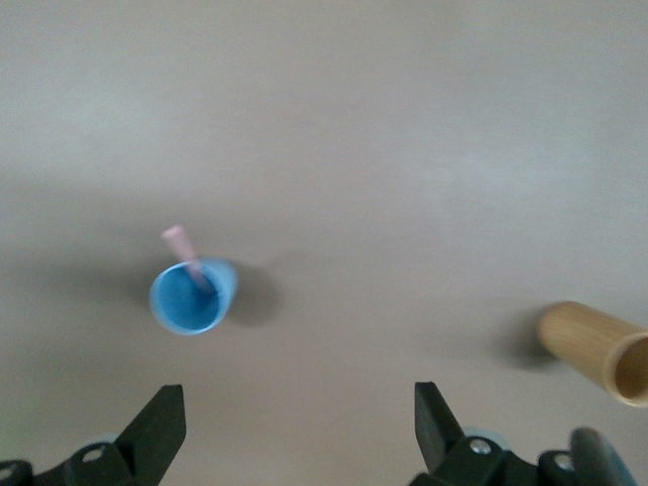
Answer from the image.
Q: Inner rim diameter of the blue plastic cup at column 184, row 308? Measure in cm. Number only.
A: 7.2
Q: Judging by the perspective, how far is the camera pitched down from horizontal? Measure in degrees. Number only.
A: 82
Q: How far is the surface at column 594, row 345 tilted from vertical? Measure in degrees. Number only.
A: 1
